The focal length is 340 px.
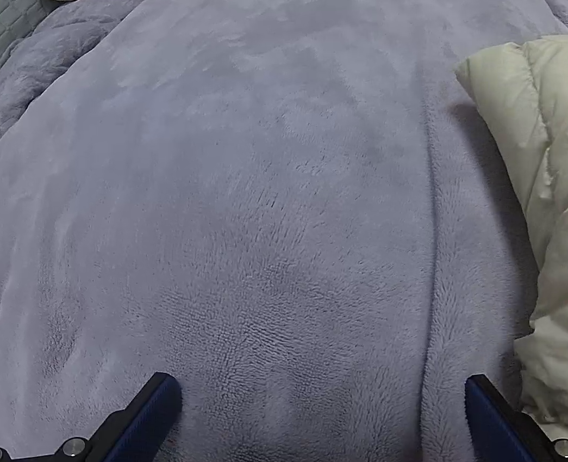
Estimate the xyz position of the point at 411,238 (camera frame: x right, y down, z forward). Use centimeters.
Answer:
(5.0, 0.2, 12.5)

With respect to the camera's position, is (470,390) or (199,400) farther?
(199,400)

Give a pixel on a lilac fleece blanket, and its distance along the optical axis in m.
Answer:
[260, 179], 0.155 m

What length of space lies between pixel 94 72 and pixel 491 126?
0.397 m

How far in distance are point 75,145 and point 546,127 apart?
0.302m

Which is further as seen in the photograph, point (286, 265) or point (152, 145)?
point (152, 145)

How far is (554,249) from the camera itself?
0.082 metres

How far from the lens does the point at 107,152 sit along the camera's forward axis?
0.206 meters

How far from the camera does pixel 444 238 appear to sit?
0.402 ft

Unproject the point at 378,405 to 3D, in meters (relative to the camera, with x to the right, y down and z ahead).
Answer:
(0.030, 0.056, 0.096)

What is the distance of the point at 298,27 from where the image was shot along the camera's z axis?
0.235 metres

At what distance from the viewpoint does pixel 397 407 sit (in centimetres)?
9.4

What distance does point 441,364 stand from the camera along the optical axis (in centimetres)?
9.8

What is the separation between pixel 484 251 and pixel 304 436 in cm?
9.7

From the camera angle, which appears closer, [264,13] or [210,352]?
[210,352]

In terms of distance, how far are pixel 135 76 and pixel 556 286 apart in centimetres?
33.3

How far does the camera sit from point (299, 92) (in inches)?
7.31

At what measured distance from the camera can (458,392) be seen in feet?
0.297
